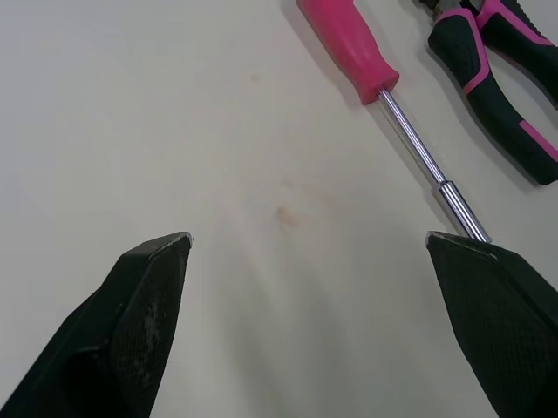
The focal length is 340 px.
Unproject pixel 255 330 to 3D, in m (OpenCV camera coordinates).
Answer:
(-0.011, 0.055, 0.157)

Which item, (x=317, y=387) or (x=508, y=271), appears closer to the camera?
(x=508, y=271)

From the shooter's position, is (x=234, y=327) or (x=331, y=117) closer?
(x=234, y=327)

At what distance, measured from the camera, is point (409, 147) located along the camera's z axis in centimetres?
17.3

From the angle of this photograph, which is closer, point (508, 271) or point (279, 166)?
point (508, 271)

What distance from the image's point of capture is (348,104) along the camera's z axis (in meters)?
0.185

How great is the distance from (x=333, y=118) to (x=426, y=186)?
59 millimetres

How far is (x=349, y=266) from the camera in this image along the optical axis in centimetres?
16.3

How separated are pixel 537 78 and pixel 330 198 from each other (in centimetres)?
12.6

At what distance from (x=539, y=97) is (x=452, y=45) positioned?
5.3 cm

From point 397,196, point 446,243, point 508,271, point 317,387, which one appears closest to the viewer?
point 508,271

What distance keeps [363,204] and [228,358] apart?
96mm

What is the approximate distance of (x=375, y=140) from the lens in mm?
178

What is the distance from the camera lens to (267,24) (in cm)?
20.3

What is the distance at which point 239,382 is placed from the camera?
151 mm

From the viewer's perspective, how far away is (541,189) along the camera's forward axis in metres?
0.166

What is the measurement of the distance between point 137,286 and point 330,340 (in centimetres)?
11.1

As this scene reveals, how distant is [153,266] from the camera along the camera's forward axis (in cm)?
7.3

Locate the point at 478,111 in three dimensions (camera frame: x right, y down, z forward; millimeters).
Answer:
(99, -50, 171)

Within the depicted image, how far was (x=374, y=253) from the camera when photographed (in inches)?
6.42

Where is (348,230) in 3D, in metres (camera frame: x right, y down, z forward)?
(0.033, 0.009, 0.167)

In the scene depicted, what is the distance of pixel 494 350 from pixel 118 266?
0.260 ft

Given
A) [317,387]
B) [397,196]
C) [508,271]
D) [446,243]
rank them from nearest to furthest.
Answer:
[508,271] → [446,243] → [317,387] → [397,196]
